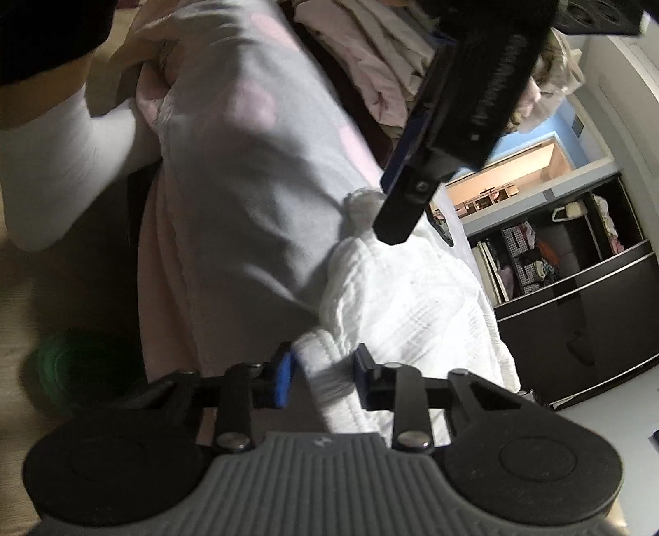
The camera sees the point at x=564, y=160 at a depth of 2.944m.
The camera depth at the point at x=169, y=358 is 0.203m.
The z-distance from the camera to the point at x=528, y=252 is 2.485m.
Between the point at x=193, y=387 and the point at x=195, y=106, the one that comes first in depth is the point at x=193, y=387.
